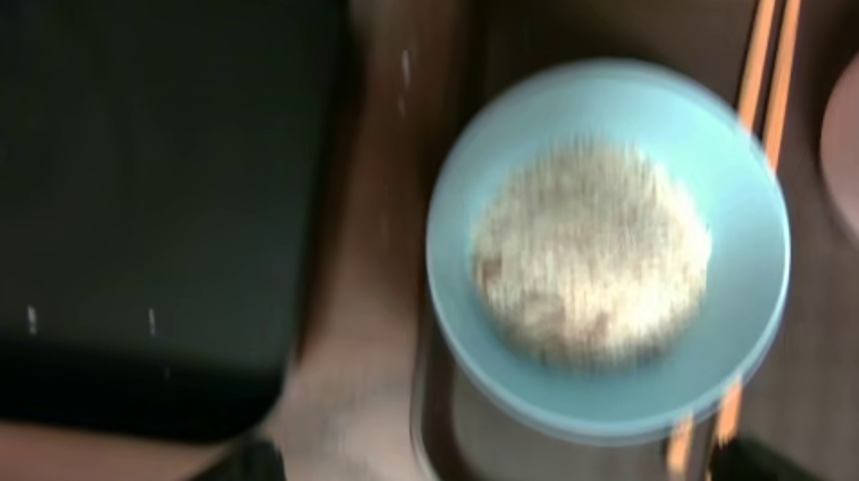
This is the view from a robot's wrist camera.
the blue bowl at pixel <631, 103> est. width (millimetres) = 126
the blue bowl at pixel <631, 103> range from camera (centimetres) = 23.2
